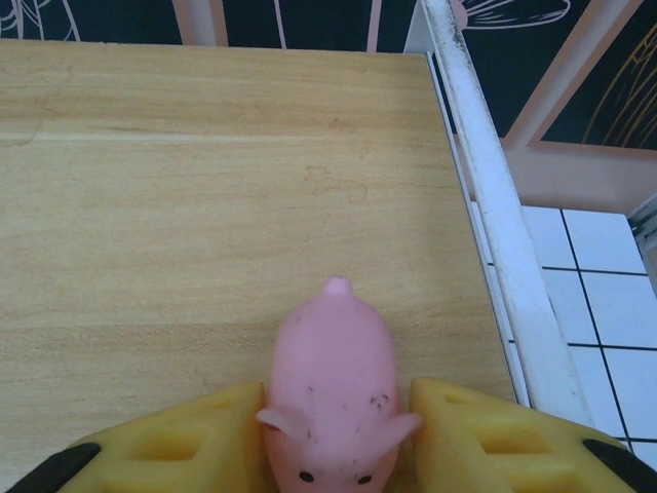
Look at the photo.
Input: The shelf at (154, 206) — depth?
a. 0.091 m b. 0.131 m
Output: b
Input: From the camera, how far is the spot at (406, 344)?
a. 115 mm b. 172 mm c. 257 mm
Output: a
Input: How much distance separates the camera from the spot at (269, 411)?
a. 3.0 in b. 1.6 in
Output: a
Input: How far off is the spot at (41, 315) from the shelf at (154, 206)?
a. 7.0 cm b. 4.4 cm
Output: b
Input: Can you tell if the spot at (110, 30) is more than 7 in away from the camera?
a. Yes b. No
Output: a
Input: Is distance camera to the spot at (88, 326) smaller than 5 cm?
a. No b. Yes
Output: a
